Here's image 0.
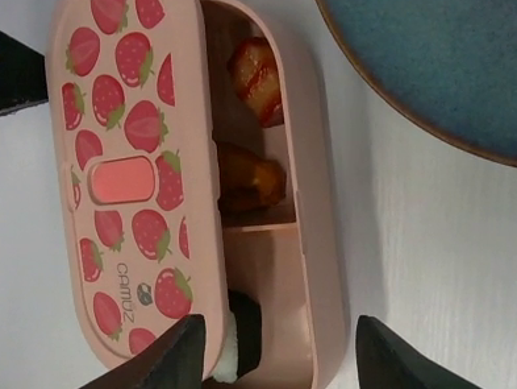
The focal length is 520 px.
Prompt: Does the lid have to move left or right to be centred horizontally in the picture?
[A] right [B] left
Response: [A] right

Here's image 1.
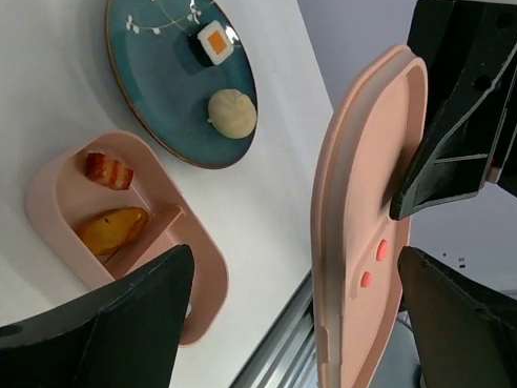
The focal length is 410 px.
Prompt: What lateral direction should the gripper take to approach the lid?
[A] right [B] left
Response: [A] right

